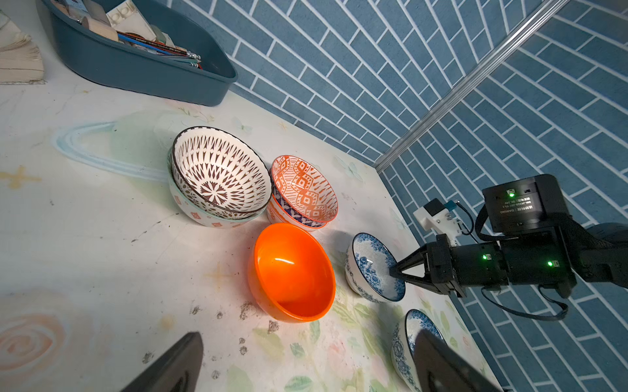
In the left-right direction, the plain orange bowl at x=291, y=271 is displaced from the claw by 0.021 m to the left.
The gripper's remaining advance to be level with the orange-white patterned bowl at x=302, y=187 is 0.286 m.
The lateral move that lines the hand up with the orange-white patterned bowl at x=302, y=187 is 0.009 m to the left.
